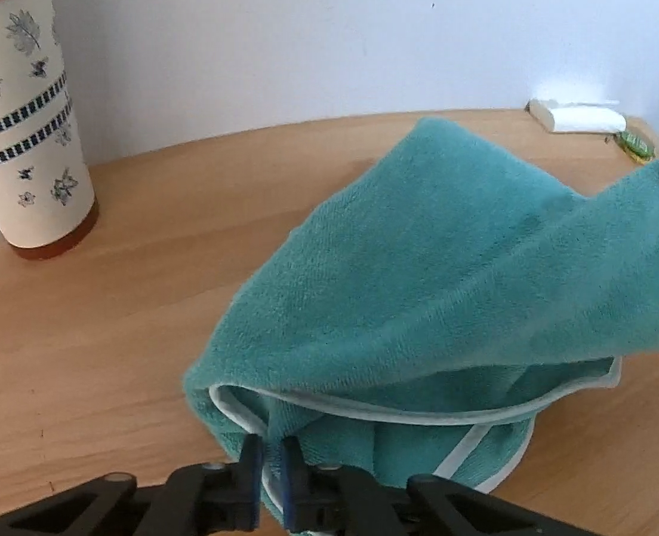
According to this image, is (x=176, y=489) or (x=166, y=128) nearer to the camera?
(x=176, y=489)

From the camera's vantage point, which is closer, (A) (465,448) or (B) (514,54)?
(A) (465,448)

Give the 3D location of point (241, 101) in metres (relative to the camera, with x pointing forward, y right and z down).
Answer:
(0.292, -0.058, -0.118)

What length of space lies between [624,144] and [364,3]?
1.056 ft

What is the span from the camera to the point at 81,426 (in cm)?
17.3

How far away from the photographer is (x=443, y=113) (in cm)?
35.9

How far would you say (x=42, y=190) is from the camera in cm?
19.2

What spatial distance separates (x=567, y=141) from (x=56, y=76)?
1.355 ft

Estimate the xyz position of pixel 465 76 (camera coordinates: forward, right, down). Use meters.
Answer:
(0.340, 0.118, -0.165)

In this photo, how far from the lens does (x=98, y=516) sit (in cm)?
6.2

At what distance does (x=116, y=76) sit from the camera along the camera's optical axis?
0.784 feet

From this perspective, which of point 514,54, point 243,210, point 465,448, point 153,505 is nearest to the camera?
point 153,505

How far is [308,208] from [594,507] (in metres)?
0.24

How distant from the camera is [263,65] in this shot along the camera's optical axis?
0.28m

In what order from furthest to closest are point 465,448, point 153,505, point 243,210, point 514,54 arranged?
point 514,54 → point 243,210 → point 465,448 → point 153,505

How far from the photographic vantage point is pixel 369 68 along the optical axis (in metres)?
0.31

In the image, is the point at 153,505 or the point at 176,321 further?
the point at 176,321

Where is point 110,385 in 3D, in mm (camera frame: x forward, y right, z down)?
(188, -105, 55)

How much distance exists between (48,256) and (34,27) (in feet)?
0.46

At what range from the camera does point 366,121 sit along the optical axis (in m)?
0.34

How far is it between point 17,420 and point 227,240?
153 millimetres

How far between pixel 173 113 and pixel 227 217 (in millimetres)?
90

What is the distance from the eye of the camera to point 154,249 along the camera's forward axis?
241 mm
